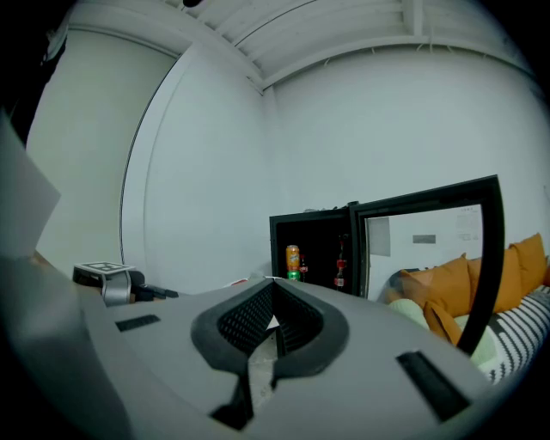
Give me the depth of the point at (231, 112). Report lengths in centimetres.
About 85.9 centimetres.
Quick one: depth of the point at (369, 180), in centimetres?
Approximately 73.0 centimetres.
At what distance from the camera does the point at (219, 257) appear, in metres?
Roughly 0.701 metres from the viewpoint.
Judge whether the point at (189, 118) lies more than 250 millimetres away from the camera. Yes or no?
Yes
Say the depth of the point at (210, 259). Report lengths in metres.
Somewhere near 0.654 metres.
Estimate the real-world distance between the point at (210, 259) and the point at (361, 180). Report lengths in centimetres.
My estimate is 105.6 centimetres.
